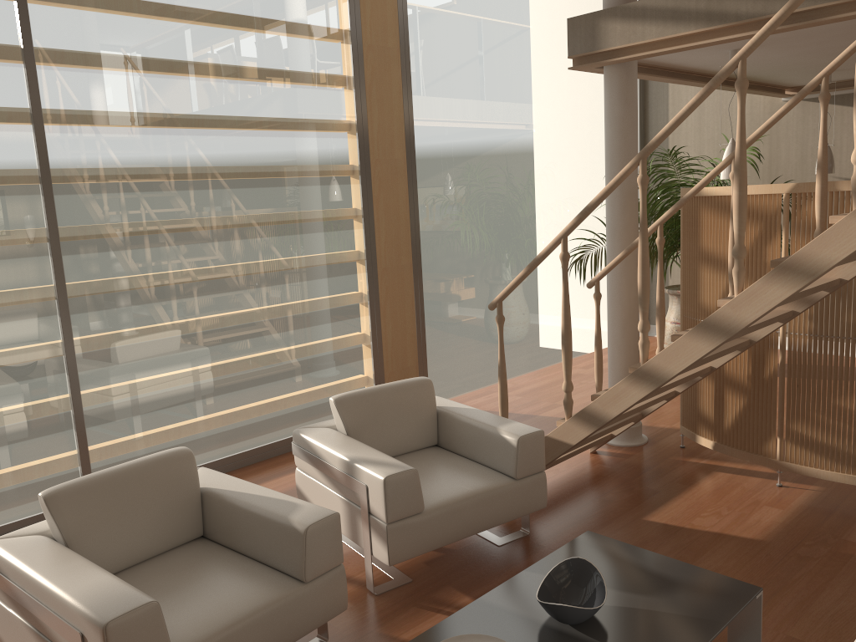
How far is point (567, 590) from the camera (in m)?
2.358
